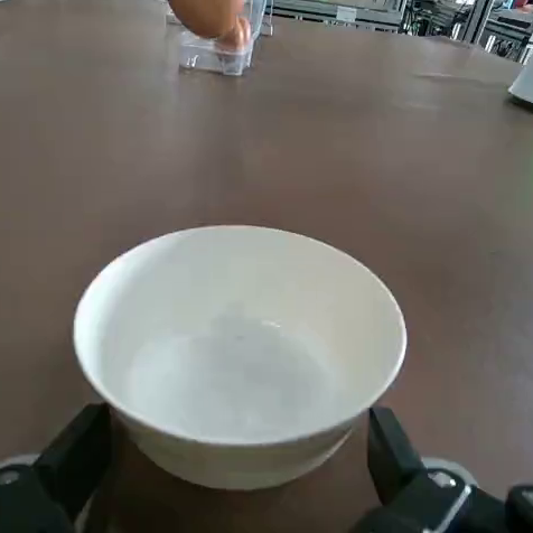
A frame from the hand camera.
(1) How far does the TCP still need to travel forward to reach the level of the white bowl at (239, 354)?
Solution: Roughly 0.036 m
